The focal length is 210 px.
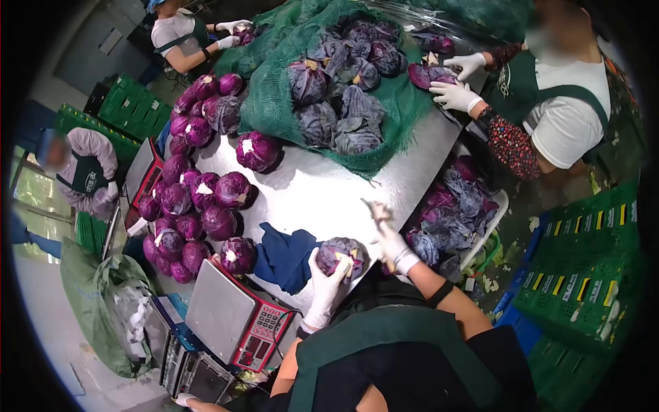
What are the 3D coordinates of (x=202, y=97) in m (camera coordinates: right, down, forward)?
(-0.548, -0.447, 0.684)

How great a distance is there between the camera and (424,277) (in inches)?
15.55

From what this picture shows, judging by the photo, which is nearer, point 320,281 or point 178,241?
point 320,281

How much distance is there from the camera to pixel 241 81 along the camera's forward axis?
74.1 cm

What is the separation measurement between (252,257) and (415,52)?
3.129ft

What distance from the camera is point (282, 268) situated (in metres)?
0.554

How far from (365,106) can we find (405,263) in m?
0.406

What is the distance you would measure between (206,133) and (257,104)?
0.350m

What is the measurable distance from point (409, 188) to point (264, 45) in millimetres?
818

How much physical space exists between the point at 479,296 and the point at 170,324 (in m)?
1.695

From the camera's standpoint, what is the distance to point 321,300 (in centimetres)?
42.3

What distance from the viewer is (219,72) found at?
2.456 feet

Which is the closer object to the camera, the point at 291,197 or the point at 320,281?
the point at 320,281

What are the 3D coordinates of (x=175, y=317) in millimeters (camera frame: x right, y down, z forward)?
(-580, 422, 532)

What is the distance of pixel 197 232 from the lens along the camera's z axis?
0.628m

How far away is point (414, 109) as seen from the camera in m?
0.590

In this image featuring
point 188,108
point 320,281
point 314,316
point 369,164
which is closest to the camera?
point 314,316

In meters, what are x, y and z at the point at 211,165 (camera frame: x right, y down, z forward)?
(-0.479, -0.150, 0.732)

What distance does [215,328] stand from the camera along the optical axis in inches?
19.32

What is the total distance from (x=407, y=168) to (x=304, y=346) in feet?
1.691

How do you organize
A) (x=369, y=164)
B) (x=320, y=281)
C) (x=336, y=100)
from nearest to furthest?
(x=320, y=281) → (x=369, y=164) → (x=336, y=100)

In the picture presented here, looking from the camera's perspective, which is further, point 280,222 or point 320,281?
point 280,222

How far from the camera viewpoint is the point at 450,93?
48.4 centimetres
